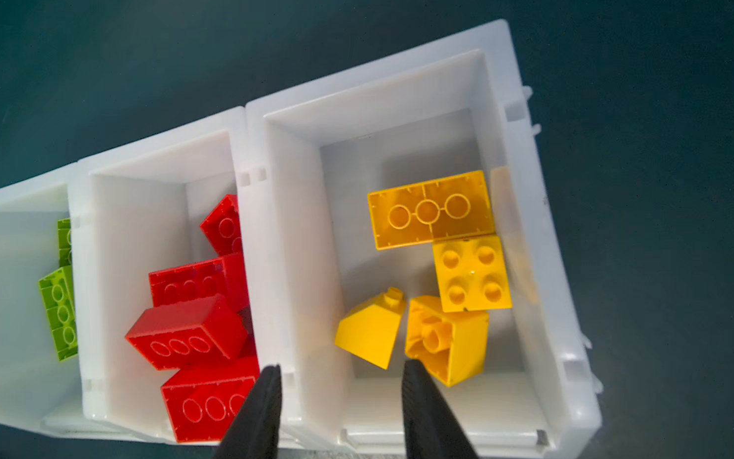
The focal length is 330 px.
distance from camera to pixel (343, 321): 197 millimetres
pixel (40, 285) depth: 245 millimetres
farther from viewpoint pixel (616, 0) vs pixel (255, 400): pixel (616, 0)
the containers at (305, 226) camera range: 185 millimetres
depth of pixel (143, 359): 202 millimetres
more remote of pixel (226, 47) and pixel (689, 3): pixel (226, 47)
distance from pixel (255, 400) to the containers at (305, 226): 114 millimetres
